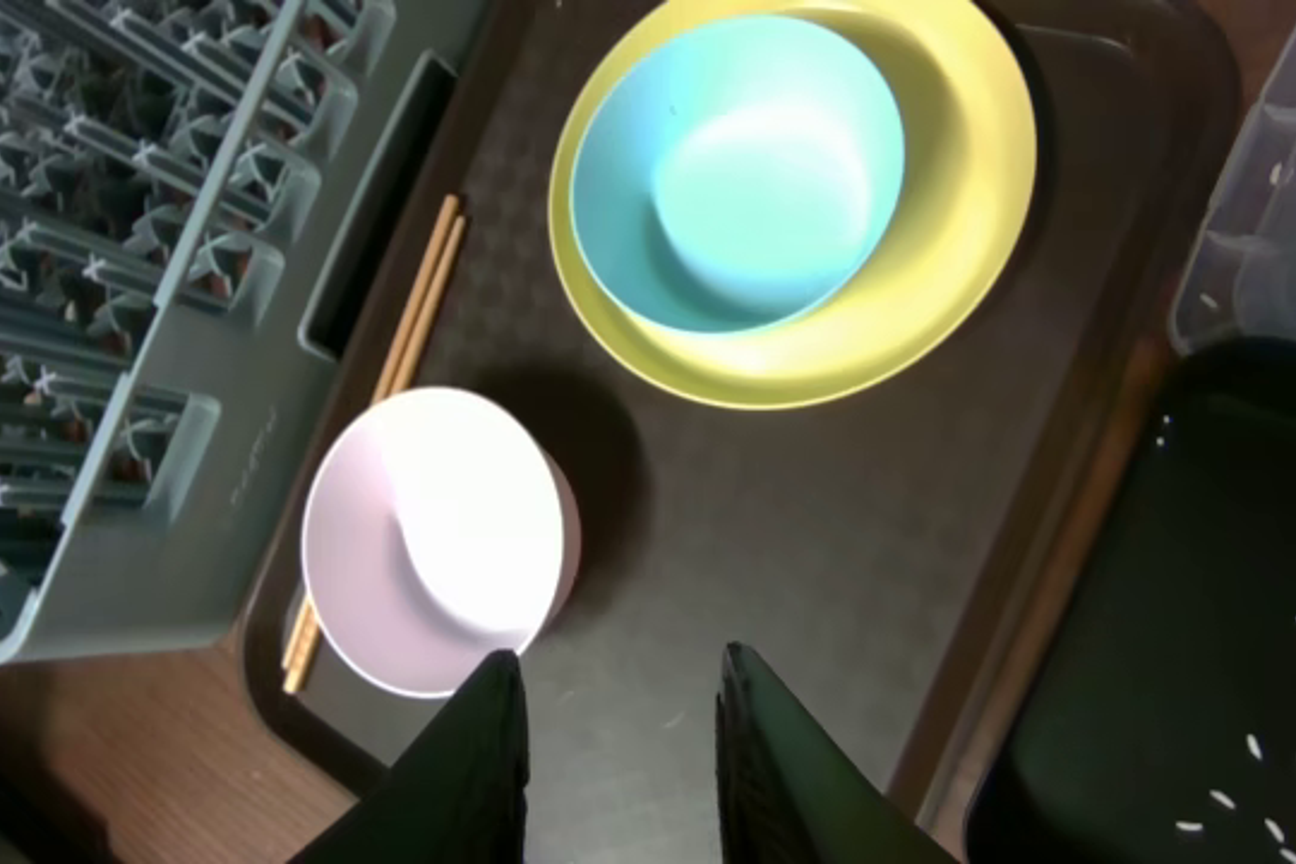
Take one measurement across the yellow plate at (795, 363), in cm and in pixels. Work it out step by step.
True span ~ 18.1 cm
Opposite edges: (550, 205), (1028, 205)
Span in the image = 1028 - 550 = 478 px
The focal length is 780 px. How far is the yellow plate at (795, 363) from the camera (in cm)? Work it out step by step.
Depth = focal length * true span / span in the image = 780 * 18.1 / 478 = 29.5 cm
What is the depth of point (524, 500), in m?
0.336
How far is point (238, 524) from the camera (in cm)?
37.0
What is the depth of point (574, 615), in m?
0.324
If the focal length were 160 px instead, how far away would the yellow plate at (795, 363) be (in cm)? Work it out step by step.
Depth = focal length * true span / span in the image = 160 * 18.1 / 478 = 6.1 cm
